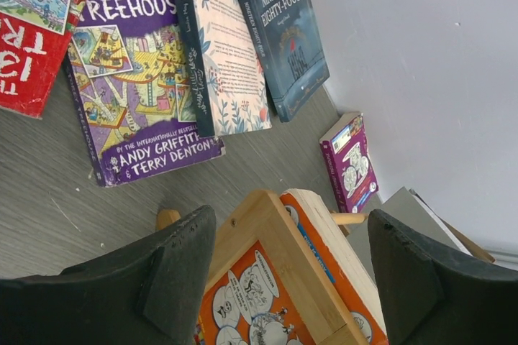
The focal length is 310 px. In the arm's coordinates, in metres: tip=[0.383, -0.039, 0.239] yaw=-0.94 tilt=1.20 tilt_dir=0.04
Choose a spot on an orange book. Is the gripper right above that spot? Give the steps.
Orange book: at (362, 309)
Spot straight below the gripper: (88, 195)
Offset right in the picture ~ 0.066 m
Offset up in the picture ~ -0.068 m
Picture right, in the arm's axes = (cos(yaw), sin(yaw)) = (cos(-0.94), sin(-0.94)) = (0.590, -0.808)
Picture up, in the arm's axes = (-sin(yaw), cos(yaw)) = (0.808, 0.590)
Move = offset right * picture right + offset up * picture up = 0.066 * (0.590, -0.808) + (-0.068) * (0.808, 0.590) = (-0.016, -0.093) m
Goal = tip + move = (0.383, -0.039) + (-0.016, -0.093) = (0.367, -0.132) m
Length of the move = sqrt((-0.016)**2 + (-0.093)**2) = 0.094 m
Lined up (within 0.02 m)? 0.094 >= 0.02, so no
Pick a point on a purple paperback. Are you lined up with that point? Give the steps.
Purple paperback: at (124, 60)
Spot straight below the gripper: (88, 195)
Offset right in the picture ~ 0.017 m
Offset up in the picture ~ 0.120 m
Picture right, in the arm's axes = (cos(yaw), sin(yaw)) = (cos(-0.94), sin(-0.94)) = (0.590, -0.808)
Picture up, in the arm's axes = (-sin(yaw), cos(yaw)) = (0.808, 0.590)
Move = offset right * picture right + offset up * picture up = 0.017 * (0.590, -0.808) + 0.120 * (0.808, 0.590) = (0.107, 0.057) m
Goal = tip + move = (0.383, -0.039) + (0.107, 0.057) = (0.490, 0.018) m
Length of the move = sqrt(0.107**2 + 0.057**2) = 0.121 m
Lined up (within 0.02 m)? 0.121 >= 0.02, so no
